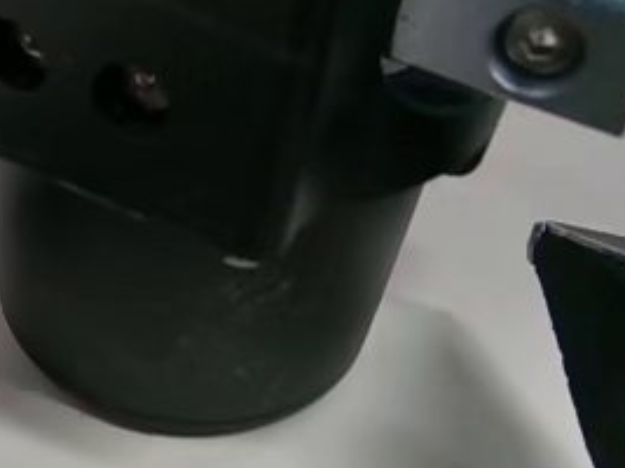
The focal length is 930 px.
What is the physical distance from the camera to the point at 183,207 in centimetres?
6.6

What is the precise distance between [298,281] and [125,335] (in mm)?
18

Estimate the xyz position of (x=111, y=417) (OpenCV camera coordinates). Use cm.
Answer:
(-2.2, 2.0, 10.1)

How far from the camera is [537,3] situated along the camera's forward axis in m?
0.062

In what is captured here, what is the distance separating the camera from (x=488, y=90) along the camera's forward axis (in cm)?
6.6

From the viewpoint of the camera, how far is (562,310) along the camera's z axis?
0.098 m

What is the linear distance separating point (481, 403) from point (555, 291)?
0.020m

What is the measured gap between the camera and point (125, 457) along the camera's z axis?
0.098 meters

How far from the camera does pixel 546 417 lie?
11.3 cm

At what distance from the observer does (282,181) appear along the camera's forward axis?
0.208 ft

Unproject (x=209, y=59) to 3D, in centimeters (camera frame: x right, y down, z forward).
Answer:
(-0.7, -1.1, 5.9)

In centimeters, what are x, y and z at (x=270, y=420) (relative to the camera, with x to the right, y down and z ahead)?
(-0.5, 2.0, 10.3)

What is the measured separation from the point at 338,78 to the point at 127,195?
0.71 inches

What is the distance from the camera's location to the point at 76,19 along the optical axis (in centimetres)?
6.1

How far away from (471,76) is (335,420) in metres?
0.053

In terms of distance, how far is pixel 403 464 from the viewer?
0.104 metres
